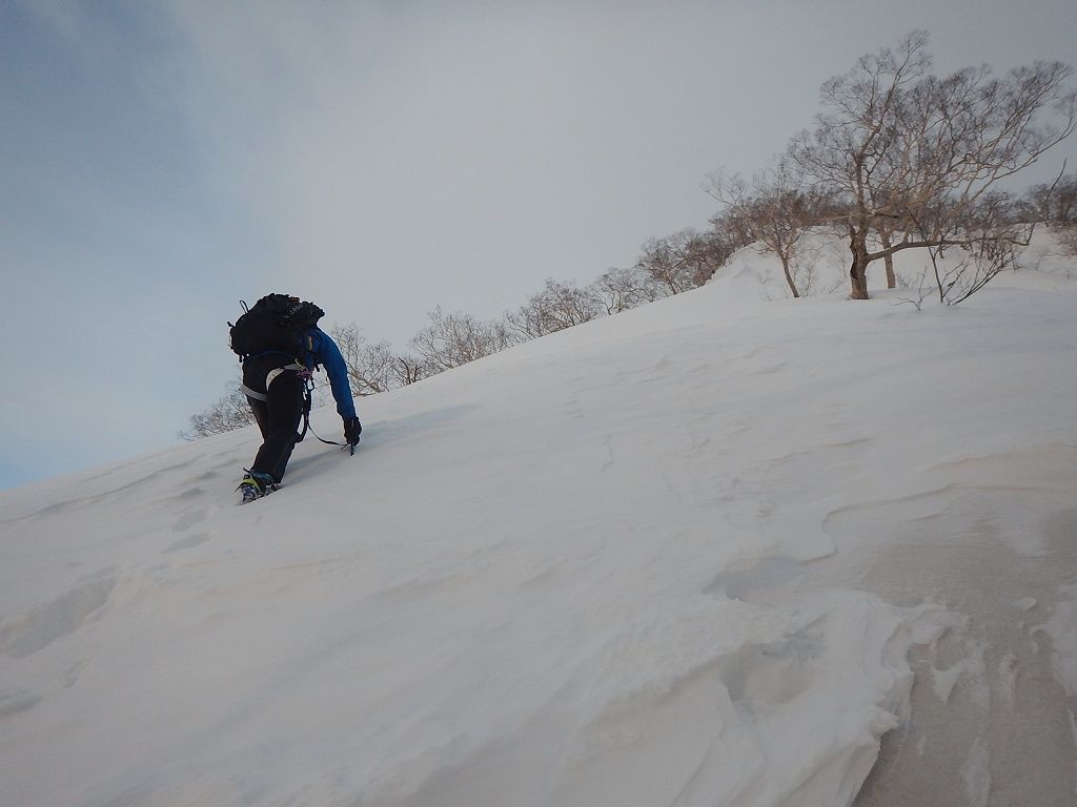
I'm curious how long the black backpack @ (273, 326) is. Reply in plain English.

In the real world, the longest dimension of the black backpack @ (273, 326) is about 0.56 m.

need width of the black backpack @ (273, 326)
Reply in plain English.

The black backpack @ (273, 326) has a width of 0.34 m.

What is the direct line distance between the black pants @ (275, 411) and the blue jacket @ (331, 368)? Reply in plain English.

From the black pants @ (275, 411) to the blue jacket @ (331, 368) it is 0.48 m.

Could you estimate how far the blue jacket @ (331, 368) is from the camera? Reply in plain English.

The estimated depth of the blue jacket @ (331, 368) from the camera is 3.29 m.

